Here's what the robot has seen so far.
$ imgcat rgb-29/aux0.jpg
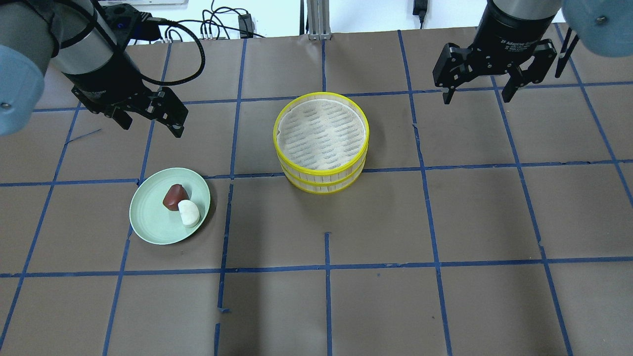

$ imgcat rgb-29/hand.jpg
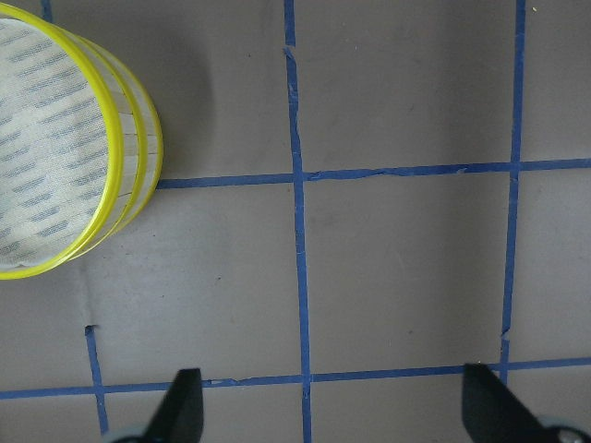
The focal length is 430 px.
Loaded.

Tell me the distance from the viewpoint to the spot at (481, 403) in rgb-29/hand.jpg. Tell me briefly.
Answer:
About 13.0 cm from the camera.
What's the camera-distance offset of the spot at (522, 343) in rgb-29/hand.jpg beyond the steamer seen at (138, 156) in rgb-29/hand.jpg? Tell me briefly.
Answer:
by 13.0 cm
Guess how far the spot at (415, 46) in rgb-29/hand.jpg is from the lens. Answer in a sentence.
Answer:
The depth is 43.6 cm.
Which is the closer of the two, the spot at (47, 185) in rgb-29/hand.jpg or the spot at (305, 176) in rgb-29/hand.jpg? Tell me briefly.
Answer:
Closer: the spot at (47, 185) in rgb-29/hand.jpg
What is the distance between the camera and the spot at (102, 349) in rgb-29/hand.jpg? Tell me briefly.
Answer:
About 49.0 cm.
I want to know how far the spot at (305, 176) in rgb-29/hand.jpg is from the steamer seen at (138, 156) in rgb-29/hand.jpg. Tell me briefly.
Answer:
~17.0 cm
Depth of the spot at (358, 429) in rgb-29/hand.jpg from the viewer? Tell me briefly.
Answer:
51.8 cm from the camera.
